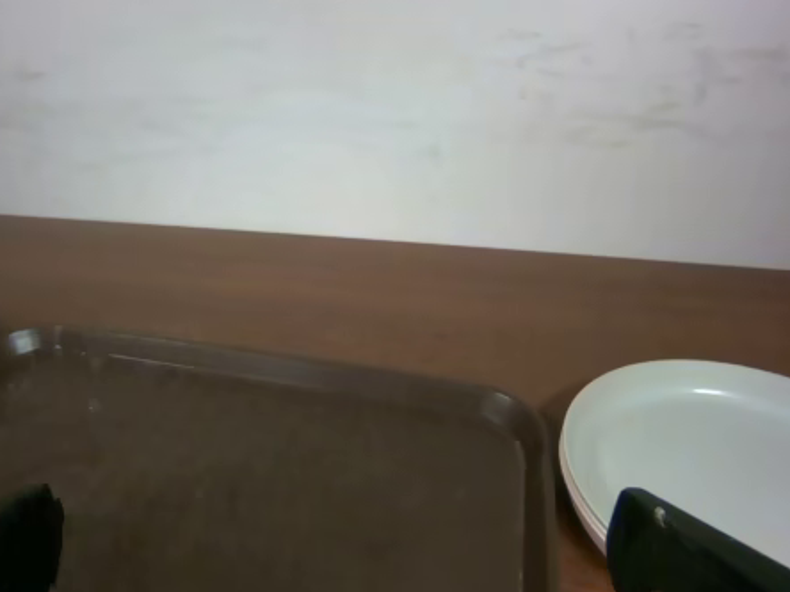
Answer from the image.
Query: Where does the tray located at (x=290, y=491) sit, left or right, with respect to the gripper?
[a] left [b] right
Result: [a] left
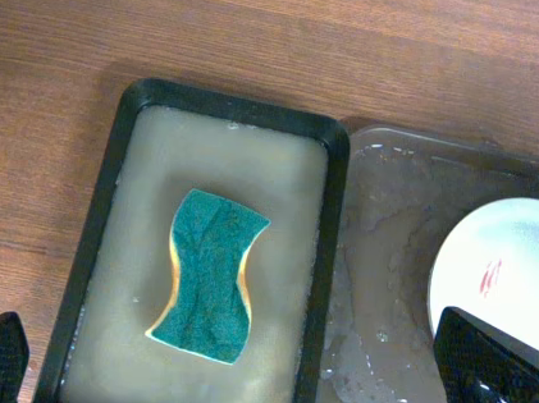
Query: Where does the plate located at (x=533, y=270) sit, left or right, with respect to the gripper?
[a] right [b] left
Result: [a] right
